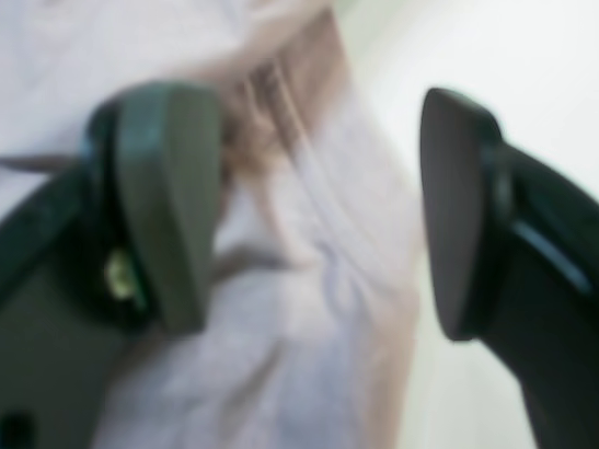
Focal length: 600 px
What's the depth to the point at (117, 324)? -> 3.9 inches
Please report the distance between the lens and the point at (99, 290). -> 3.7 inches
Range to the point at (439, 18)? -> 7.2 inches
